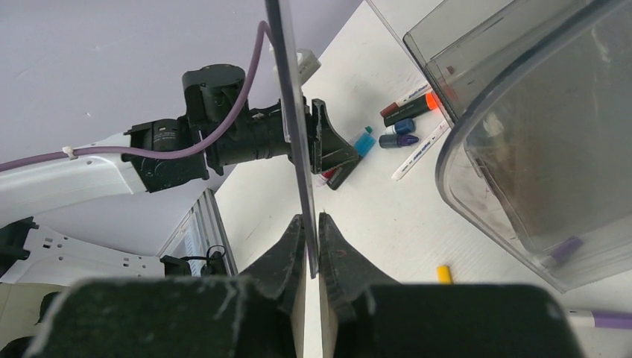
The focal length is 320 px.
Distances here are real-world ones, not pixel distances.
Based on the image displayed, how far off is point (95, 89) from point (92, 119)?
6.6 centimetres

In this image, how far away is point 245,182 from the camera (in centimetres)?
73.5

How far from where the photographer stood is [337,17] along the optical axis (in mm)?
703

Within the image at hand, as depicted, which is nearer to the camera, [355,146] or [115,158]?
[115,158]

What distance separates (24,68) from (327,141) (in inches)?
21.94

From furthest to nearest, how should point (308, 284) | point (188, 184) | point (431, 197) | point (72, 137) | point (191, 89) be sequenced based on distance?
point (188, 184), point (72, 137), point (308, 284), point (431, 197), point (191, 89)

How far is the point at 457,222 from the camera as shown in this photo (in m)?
0.386

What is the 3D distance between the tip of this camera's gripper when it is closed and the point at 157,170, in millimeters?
278

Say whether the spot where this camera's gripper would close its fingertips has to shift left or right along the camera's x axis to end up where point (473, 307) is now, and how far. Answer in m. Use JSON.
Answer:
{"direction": "right", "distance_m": 0.017}

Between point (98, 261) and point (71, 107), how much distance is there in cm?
33.5

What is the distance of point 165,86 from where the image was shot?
659 millimetres

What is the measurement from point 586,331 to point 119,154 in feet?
1.587

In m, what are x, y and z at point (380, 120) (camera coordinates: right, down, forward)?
(0.104, -0.100, 0.525)

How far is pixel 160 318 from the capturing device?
31 millimetres

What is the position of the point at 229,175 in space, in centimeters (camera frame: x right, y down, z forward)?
(-21.4, -1.5, 79.4)

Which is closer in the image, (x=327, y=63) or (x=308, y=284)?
(x=308, y=284)

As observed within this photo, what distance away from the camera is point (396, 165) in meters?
0.473

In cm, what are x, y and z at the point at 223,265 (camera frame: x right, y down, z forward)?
(-19.5, 17.4, 67.0)

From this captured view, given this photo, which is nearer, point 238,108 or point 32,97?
point 238,108

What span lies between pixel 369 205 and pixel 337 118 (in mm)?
197

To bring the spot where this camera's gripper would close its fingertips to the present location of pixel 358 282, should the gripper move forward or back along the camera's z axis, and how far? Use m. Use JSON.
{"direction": "back", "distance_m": 0.077}

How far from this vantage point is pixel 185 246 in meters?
0.816

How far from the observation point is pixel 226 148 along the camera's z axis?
0.387 meters

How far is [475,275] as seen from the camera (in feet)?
1.157

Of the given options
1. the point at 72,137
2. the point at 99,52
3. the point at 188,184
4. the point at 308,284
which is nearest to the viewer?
the point at 308,284

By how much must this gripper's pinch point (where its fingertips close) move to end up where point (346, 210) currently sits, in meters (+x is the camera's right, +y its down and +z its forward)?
(0.048, 0.027, 0.356)

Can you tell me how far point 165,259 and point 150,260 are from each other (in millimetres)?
29
